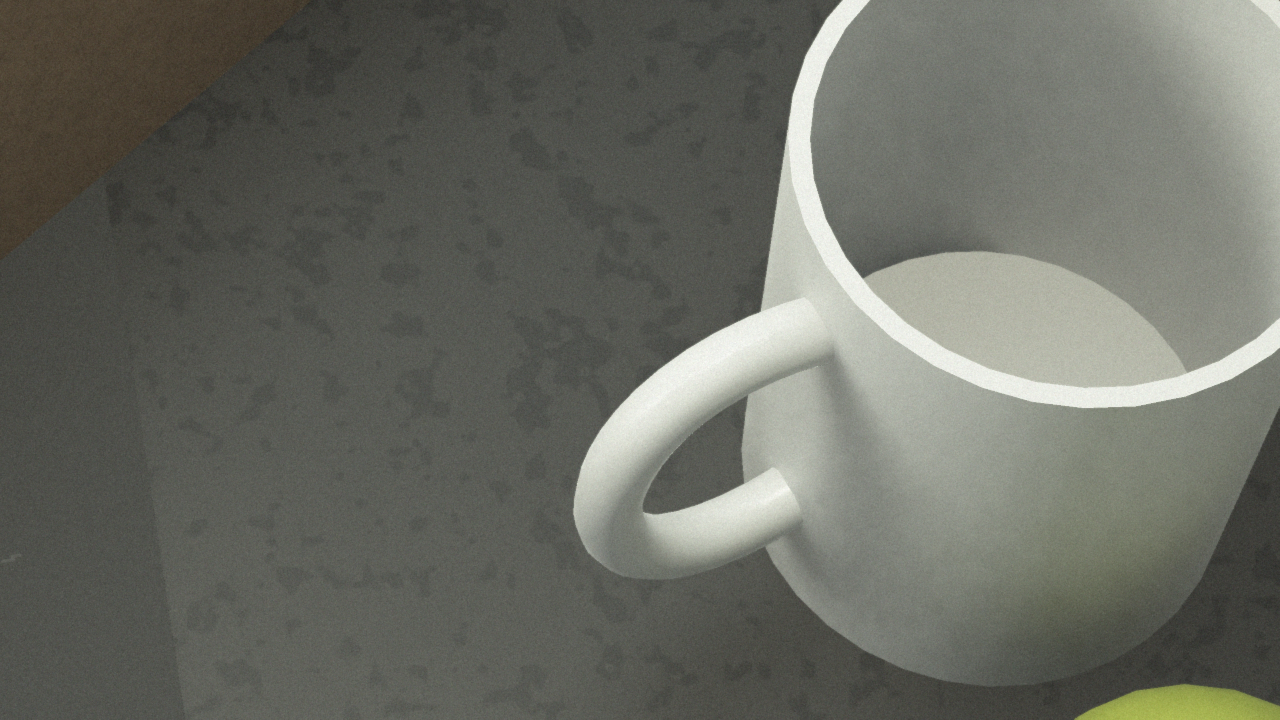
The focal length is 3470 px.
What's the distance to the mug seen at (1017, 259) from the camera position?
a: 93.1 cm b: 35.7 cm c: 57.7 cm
c

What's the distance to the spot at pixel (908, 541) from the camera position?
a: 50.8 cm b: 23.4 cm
a

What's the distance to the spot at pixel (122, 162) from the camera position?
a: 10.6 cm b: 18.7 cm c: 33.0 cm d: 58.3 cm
d

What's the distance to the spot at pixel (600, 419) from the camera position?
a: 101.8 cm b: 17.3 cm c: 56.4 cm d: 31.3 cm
c

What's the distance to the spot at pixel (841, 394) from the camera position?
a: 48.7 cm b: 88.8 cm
a

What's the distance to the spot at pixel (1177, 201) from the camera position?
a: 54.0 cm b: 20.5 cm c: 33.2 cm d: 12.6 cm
a

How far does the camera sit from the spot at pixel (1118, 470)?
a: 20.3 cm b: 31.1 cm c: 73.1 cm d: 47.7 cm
d

